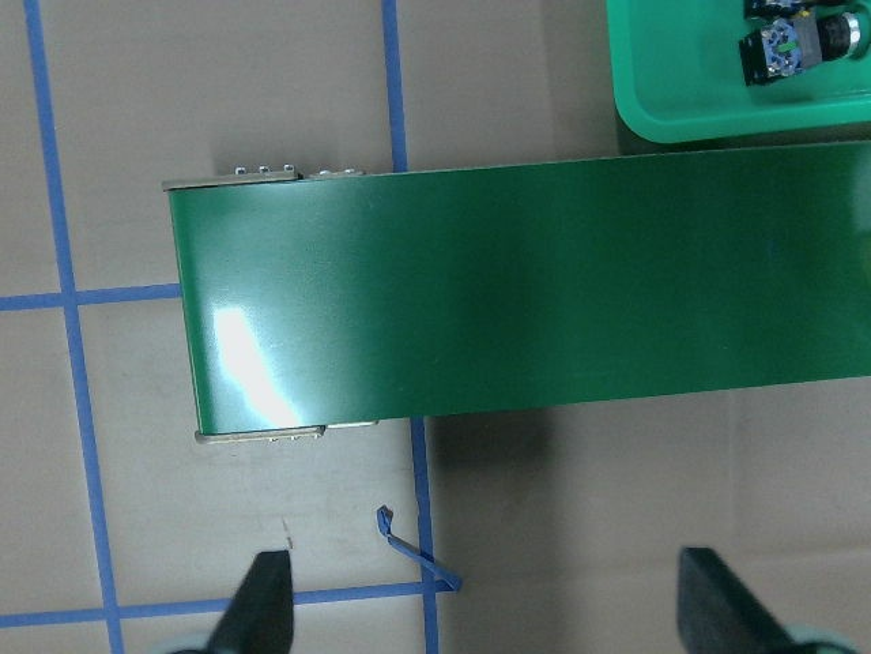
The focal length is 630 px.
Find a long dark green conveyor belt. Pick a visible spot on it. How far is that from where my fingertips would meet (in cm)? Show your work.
Where the fingertips would meet: pixel (487, 556), depth ≈ 16.0 cm
Long dark green conveyor belt: pixel (519, 286), depth ≈ 38.4 cm
Ahead = object depth − fingertip depth = 38.4 − 16.0 = 22.4 cm
Right of the fingertips ≈ 3.6 cm
Down from the fingertips ≈ -8.3 cm
Total distance = √(ahead² + right² + down²) = √(22.4² + 3.6² + (-8.3)²) = 24.2 cm
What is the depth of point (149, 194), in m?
0.44
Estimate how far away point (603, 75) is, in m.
0.44
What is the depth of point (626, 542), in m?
0.48
